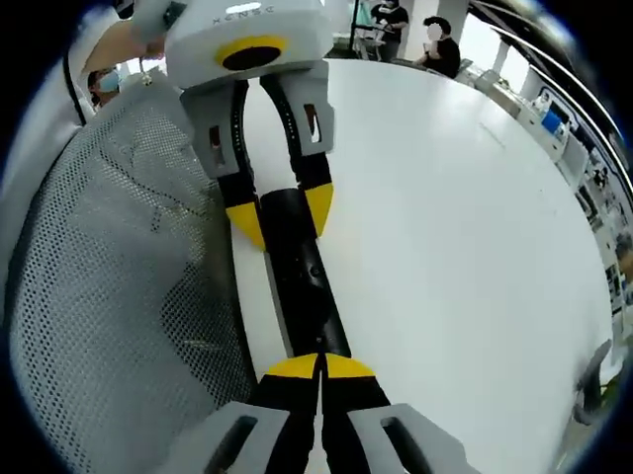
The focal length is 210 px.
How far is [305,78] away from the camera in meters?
0.090

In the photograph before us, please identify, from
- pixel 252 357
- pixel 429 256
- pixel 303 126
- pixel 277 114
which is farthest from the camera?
pixel 277 114

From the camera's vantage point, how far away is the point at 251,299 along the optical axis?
151 mm

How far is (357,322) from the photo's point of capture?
14.5cm

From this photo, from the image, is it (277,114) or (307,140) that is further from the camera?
(277,114)

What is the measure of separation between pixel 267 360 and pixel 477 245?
0.224 meters

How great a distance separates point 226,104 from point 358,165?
158 millimetres

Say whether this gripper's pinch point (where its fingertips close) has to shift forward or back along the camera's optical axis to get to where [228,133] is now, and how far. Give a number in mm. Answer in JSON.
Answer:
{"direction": "back", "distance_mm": 24}

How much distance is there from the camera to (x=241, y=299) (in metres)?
0.150

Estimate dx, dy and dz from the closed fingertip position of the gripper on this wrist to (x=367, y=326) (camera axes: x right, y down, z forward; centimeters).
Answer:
(2.5, -0.2, 1.6)

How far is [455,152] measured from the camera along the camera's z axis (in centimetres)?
24.3

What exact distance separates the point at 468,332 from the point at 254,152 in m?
0.294

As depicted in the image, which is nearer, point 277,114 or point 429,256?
point 429,256

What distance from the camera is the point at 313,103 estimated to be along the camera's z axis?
0.335ft

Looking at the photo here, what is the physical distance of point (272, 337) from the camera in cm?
13.9

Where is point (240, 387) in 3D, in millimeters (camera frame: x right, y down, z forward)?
(-58, 103, 129)

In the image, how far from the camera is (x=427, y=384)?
12.2cm

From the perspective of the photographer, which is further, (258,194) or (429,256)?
(258,194)

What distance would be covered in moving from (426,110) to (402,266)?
1.195ft

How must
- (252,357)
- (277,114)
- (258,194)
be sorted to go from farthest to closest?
(277,114), (258,194), (252,357)

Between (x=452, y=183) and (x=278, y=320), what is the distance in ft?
0.812

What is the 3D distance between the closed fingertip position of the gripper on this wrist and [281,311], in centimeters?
4.4

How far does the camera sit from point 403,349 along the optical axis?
0.136 metres

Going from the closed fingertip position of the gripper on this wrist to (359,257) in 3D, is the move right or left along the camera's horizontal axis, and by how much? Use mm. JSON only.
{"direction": "right", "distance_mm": 23}

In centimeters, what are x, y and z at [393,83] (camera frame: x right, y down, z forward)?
(18.9, -42.7, 36.8)

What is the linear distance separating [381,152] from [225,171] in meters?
0.189

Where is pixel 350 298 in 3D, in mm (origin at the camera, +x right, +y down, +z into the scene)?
(25, 34, 153)
